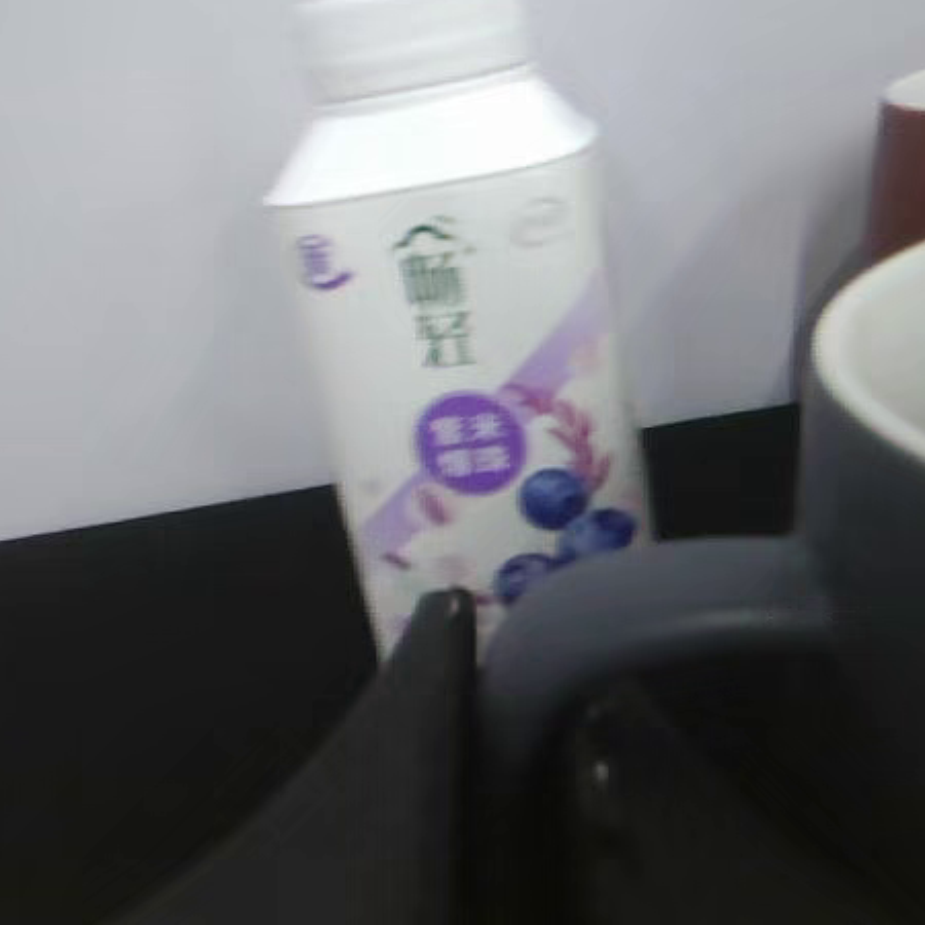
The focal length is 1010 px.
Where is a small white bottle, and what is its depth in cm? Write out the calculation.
Position in the image: (432, 204)
Opposite edges: (311, 339), (602, 277)
Size in pixels = √((602 - 311)² + (339 - 277)²) = 298 px
Physical size ≈ 5.0 cm
Depth = focal length × physical size / size in pixels = 1010 × 5.0 / 298 = 16.9 cm
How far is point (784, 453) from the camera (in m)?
0.24
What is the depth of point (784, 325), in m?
0.26
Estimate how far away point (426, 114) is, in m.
0.16
